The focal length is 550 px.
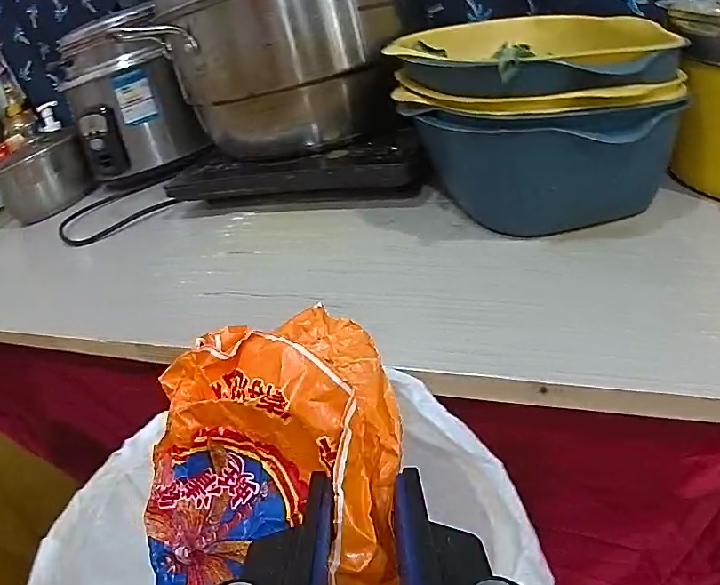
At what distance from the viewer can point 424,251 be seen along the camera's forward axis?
40.6cm

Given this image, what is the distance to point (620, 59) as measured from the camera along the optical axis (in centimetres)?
30.0

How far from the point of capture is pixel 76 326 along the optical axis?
43.2 cm

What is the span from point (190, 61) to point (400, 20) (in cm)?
20.1

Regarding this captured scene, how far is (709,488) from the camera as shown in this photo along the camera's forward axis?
1.305 ft

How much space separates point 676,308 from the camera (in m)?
0.291

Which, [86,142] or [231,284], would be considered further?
[86,142]

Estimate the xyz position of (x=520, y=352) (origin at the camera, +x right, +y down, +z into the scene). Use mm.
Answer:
(87, 31, 288)

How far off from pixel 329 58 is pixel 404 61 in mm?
113

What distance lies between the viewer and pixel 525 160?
344 mm

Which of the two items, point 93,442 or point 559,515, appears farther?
point 93,442

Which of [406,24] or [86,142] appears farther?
[86,142]

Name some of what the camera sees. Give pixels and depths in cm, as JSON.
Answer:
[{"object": "white-lined trash bin", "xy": [477, 468], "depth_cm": 23.2}, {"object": "orange snack wrapper", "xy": [273, 460], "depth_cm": 10.6}]

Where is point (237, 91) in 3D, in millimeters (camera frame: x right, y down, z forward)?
(-113, -189, 482)

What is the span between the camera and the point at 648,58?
0.302m

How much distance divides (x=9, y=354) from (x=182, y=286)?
1.484ft

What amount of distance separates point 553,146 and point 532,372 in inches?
5.97

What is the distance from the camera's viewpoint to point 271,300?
39.1 cm
